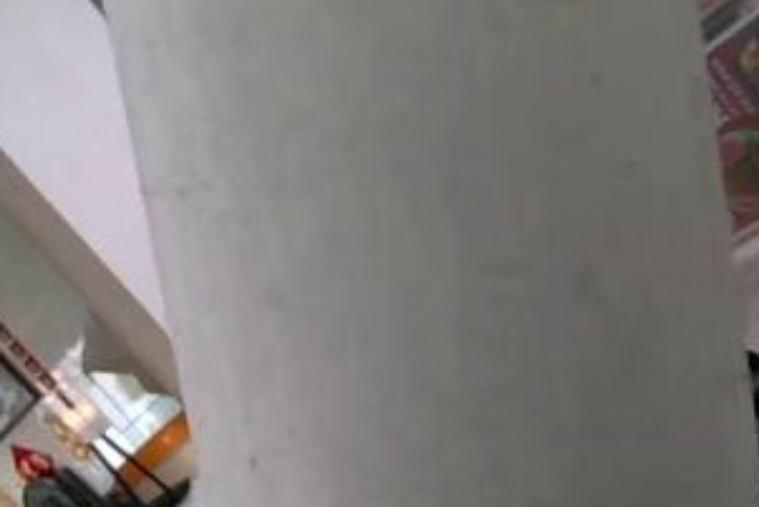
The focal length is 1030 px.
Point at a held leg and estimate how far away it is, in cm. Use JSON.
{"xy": [460, 379], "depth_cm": 5.4}
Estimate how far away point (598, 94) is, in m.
0.06
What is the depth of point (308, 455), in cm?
5.6
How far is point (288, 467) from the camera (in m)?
0.06
